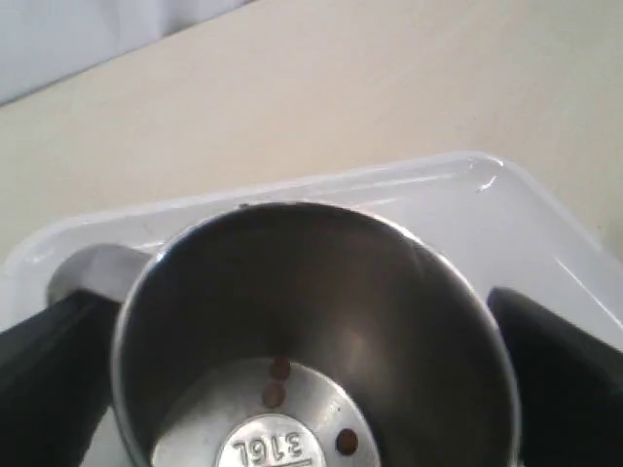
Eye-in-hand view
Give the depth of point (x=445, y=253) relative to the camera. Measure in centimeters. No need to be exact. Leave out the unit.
22
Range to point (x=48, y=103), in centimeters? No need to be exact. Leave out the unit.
27
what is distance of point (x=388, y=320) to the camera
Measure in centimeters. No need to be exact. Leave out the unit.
11
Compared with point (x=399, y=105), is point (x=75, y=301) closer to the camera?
yes
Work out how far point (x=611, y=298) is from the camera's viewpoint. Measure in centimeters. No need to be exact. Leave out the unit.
21
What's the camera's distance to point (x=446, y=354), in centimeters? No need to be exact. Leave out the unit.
10
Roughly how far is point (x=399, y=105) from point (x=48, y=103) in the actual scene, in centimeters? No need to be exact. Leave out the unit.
20
